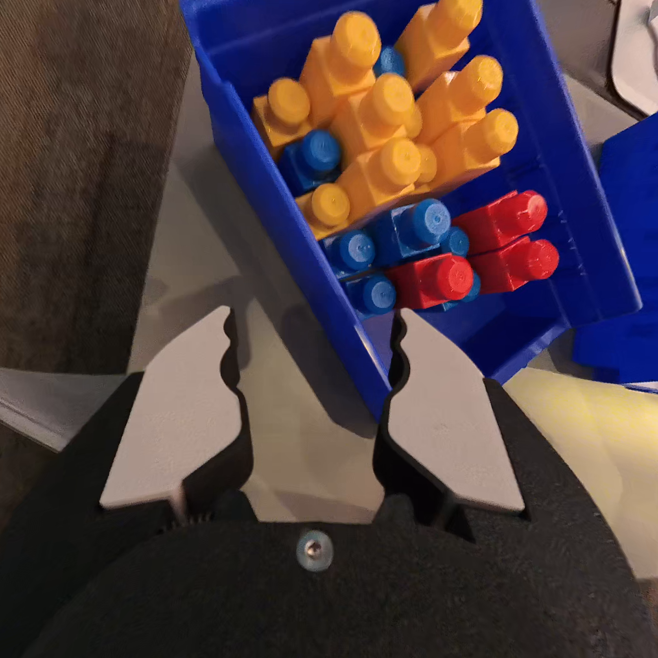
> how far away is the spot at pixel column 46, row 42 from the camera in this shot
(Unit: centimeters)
76 centimeters, roughly.
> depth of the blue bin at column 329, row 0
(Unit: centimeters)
It's about 17 centimeters away.
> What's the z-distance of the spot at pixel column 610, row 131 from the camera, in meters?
It's about 0.39 meters away.
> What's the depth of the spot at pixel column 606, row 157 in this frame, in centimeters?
Around 38 centimeters.
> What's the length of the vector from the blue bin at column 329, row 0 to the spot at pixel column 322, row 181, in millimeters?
approx 91 millimeters
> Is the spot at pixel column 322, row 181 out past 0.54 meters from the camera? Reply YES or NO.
NO
